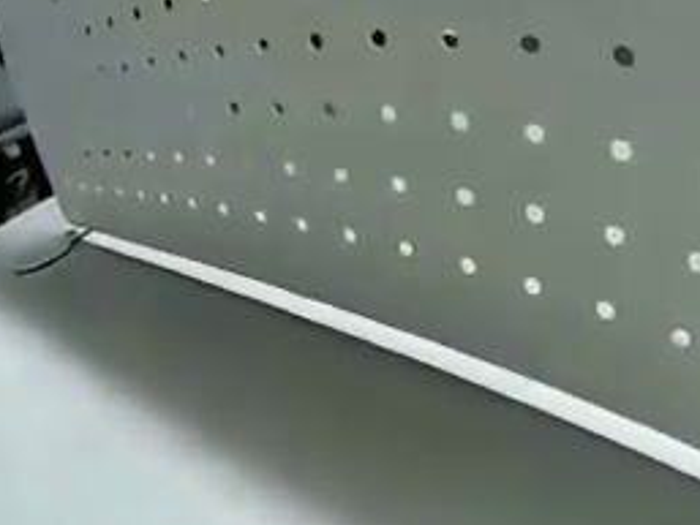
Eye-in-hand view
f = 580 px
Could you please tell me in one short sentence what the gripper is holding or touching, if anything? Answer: No gripper can be clearly seen in this photo, and nothing appears to be held.
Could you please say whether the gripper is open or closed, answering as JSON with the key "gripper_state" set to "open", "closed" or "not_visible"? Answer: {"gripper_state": "not_visible"}
How far off is the pegboard at (597, 118) from point (698, 420)? Measure in m. Reply in plain English. Answer: A straight line from point (698, 420) to the pegboard at (597, 118) would be 0.099 m long.
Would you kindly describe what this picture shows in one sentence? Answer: The picture shows a close, tilted view of a grey panel with rows of small round holes, with a pale strip along its lower edge and a smooth, shadowed pale surface below.
